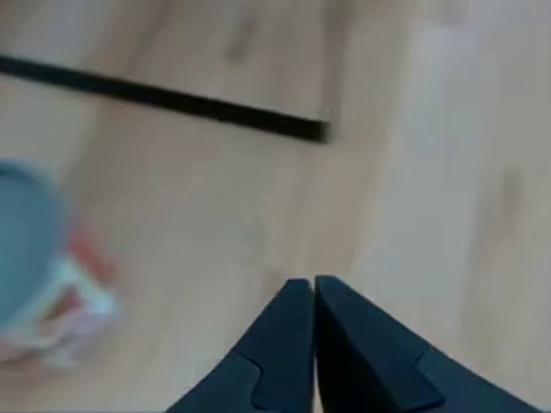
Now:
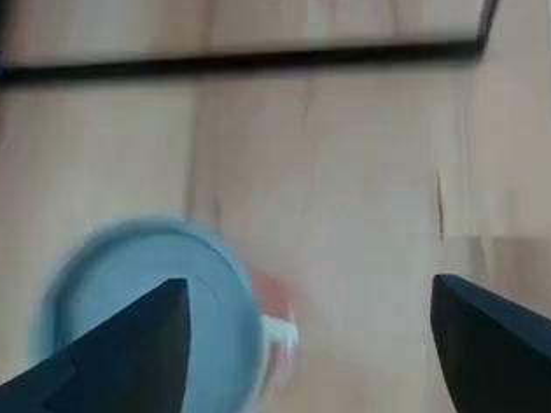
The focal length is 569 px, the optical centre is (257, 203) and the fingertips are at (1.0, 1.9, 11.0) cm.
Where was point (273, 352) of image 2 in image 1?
[67, 297]
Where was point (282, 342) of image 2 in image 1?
[85, 299]
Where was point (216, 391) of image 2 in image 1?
out of view
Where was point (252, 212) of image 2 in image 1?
[111, 207]
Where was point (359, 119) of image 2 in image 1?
[221, 161]
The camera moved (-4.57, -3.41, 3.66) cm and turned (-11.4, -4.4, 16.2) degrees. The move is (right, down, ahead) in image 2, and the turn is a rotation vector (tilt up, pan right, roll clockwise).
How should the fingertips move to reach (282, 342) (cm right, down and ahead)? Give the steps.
In image 1: (85, 299)
Lens distortion: small
Without the rotation = (85, 299) rotated by (11.4, 4.4, -16.2) degrees = (151, 222)
Shift in x = 151 - 282 = -131 px
Pixels from centre = 151 - 257 = -106 px
Depth = (focal length * move right - pixels from centre * move ahead) / shift = (569 * (-4.57) - (-106) * 3.66) / (-131) = (-2600.33 - (-387.96)) / (-131) = -2212.37 / (-131) = 16.9 cm
Right of the camera = (x - centre x) * depth / focal length = (282 - 257) * 16.9 / 569 = 0.7 cm
Down from the camera = (y - centre y) * depth / focal length = (342 - 203) * 16.9 / 569 = 4.1 cm
From the fingertips = (right, down, depth) - fingertips = (0.7, 4.1, 16.9) - (1.0, 1.9, 11.0) = (-0.3, 2.2, 5.9) cm
Is that point where the fingertips would close? no
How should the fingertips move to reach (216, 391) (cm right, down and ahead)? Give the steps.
In image 1: out of view, so can't triangulate
Estimated depth ≈ 14.4 cm
Right of the camera = (x - centre x) * depth / focal length = (216 - 257) * 14.4 / 569 = -1.0 cm
Down from the camera = (y - centre y) * depth / focal length = (391 - 203) * 14.4 / 569 = 4.8 cm
From the fingertips = (right, down, depth) - fingertips = (-1.0, 4.8, 14.4) - (1.0, 1.9, 11.0) = (-2.0, 2.9, 3.4) cm
Is that point where the fingertips would close? no
